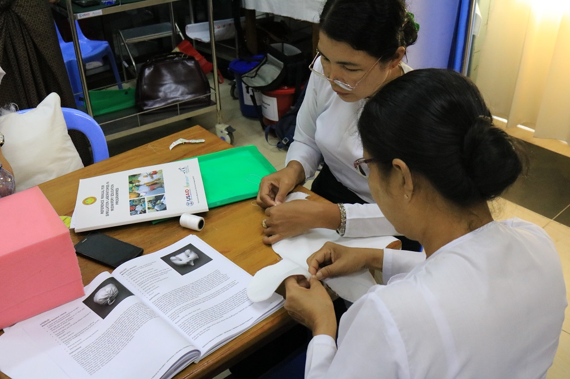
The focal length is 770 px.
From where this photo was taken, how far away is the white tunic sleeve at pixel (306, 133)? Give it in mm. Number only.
1907
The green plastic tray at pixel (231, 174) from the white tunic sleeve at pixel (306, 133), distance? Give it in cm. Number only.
29.1
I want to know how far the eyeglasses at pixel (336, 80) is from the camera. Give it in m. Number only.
1.644
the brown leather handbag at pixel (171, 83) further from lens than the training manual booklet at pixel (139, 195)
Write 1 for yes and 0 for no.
1
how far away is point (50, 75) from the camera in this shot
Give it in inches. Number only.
97.7
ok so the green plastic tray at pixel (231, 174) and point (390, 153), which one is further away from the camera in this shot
green plastic tray at pixel (231, 174)
